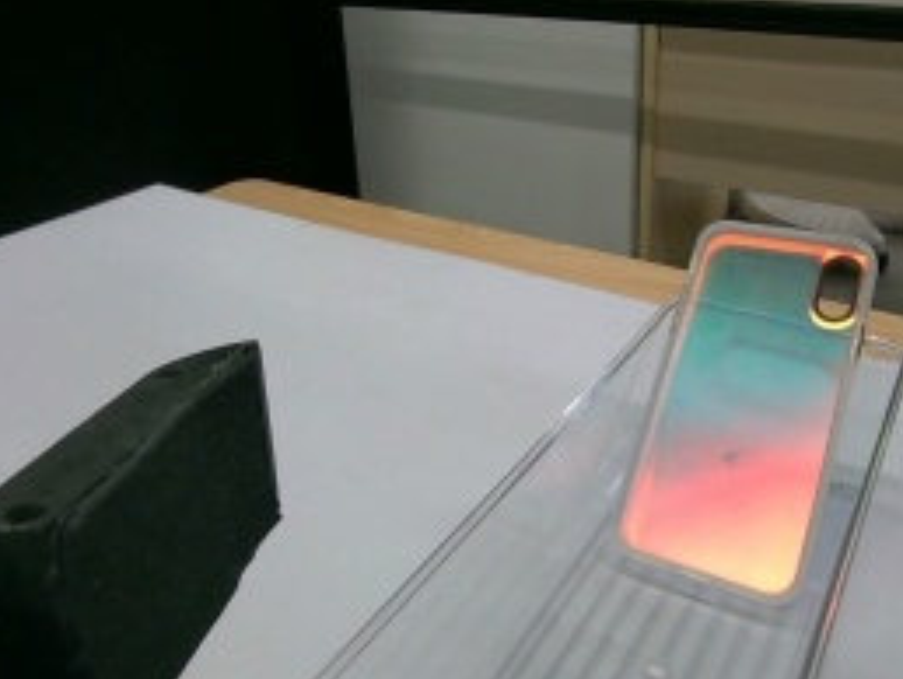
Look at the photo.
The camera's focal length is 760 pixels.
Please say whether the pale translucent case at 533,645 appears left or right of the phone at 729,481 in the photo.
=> Left
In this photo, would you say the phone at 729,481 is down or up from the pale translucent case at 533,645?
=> Up
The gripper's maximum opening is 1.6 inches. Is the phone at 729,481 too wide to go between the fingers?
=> Yes
